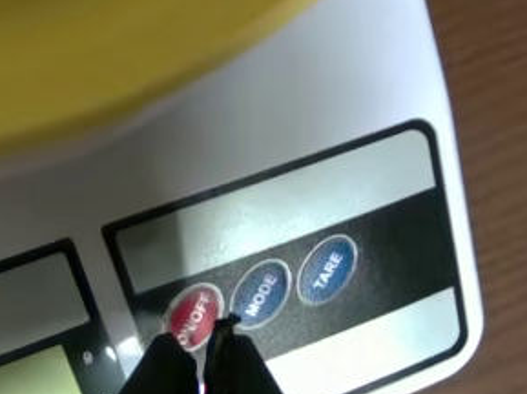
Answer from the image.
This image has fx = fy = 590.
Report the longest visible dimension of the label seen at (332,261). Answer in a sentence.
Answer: Measured end to end, the label seen at (332,261) is approximately 16mm.
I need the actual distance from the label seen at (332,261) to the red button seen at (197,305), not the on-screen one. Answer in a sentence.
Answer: The red button seen at (197,305) lies at a distance from the label seen at (332,261) of about 29mm.
